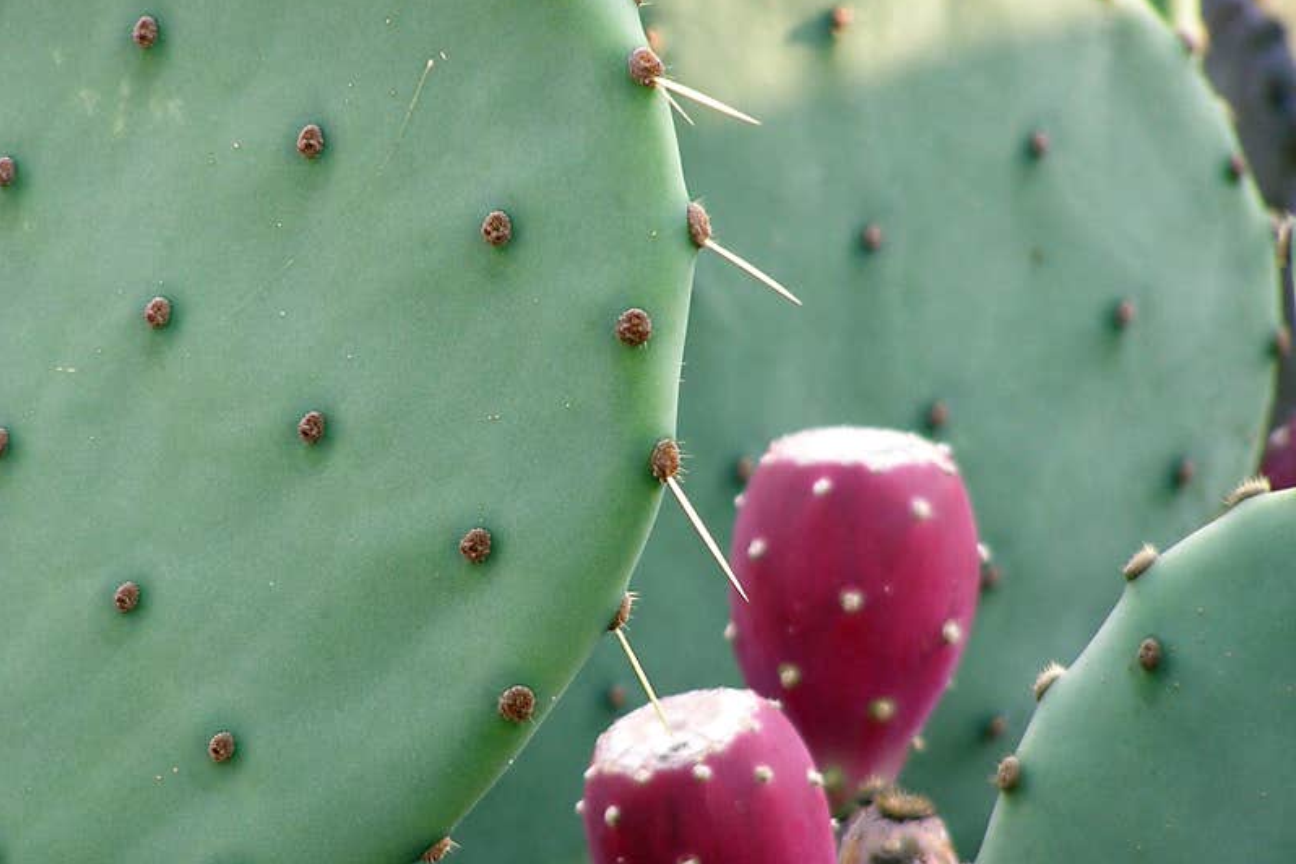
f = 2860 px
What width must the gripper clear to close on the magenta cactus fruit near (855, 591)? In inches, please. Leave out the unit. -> 1.6
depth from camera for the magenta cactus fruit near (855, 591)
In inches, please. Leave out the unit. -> 18.9
